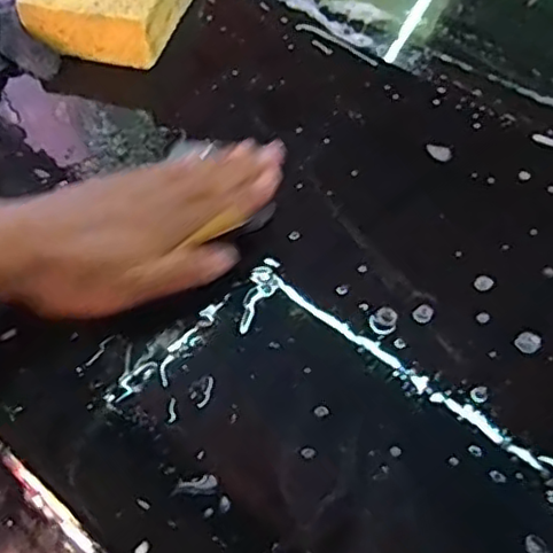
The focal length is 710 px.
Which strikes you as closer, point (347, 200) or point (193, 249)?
point (193, 249)

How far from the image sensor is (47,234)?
1.208 ft

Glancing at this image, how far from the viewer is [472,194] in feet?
1.51

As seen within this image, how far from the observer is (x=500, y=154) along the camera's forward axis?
48.6 centimetres

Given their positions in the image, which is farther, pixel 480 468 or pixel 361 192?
pixel 361 192

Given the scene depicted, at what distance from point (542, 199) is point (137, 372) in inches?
10.83

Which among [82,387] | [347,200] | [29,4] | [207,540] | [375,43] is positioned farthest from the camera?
[375,43]

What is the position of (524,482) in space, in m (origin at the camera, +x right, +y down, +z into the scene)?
(0.117, 0.097, 0.354)

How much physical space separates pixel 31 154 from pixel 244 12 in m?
0.23

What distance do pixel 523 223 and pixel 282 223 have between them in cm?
14.8

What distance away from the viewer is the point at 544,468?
358mm

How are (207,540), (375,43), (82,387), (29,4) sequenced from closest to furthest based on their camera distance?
(207,540) < (82,387) < (29,4) < (375,43)

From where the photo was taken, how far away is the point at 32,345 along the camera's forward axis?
1.278 feet

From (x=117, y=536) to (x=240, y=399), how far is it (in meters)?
0.09

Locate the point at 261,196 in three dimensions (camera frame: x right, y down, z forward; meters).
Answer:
(-0.010, -0.049, 0.438)

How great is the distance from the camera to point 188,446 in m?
0.36

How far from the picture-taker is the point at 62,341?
1.279ft

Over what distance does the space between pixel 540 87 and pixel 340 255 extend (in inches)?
8.85

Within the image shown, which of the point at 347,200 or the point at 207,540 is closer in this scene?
the point at 207,540

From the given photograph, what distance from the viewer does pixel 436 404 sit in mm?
376

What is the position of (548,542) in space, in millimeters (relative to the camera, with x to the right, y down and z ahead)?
(122, 120, 339)

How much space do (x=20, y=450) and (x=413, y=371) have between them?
21.2 cm

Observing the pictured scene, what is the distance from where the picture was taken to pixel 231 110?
0.50 meters
